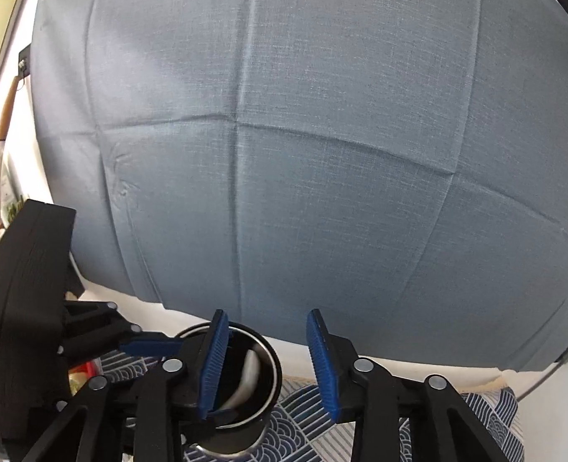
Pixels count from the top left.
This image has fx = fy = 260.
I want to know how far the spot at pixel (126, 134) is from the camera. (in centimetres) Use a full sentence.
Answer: Looking through the camera, the spot at pixel (126, 134) is about 24.0 cm away.
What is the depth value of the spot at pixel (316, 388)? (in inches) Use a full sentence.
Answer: Relative to the camera, the spot at pixel (316, 388) sits at a depth of 12.8 in.
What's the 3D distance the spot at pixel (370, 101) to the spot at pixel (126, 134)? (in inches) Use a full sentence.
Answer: The straight-line distance between the spot at pixel (370, 101) and the spot at pixel (126, 134) is 10.1 in.
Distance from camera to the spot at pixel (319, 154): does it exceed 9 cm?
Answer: yes
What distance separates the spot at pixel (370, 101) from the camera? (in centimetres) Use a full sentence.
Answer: The spot at pixel (370, 101) sits 19.1 cm from the camera.
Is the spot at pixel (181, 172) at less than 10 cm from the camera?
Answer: no
